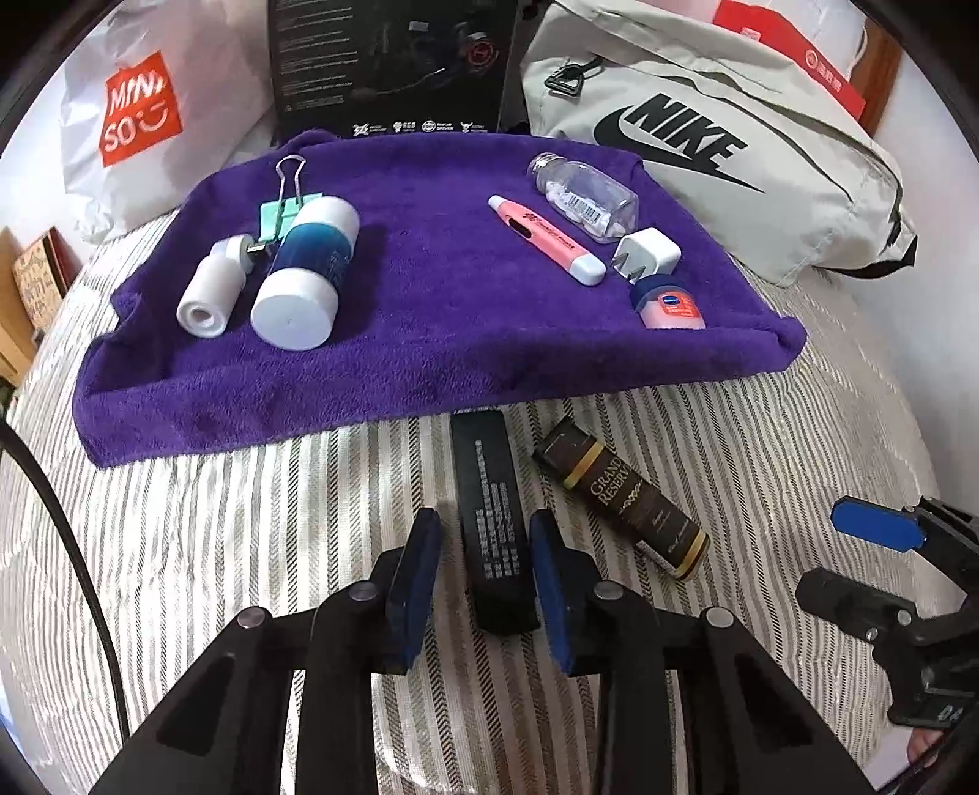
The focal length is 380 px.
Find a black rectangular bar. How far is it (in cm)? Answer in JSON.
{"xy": [492, 520], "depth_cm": 11.8}
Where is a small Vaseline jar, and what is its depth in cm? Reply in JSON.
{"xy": [670, 302], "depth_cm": 16.2}
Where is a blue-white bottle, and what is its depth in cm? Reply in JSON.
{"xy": [305, 275], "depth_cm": 12.5}
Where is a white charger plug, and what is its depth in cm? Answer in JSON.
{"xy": [648, 254], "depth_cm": 17.2}
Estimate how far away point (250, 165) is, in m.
0.179
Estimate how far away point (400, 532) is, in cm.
12.3
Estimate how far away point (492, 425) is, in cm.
13.6
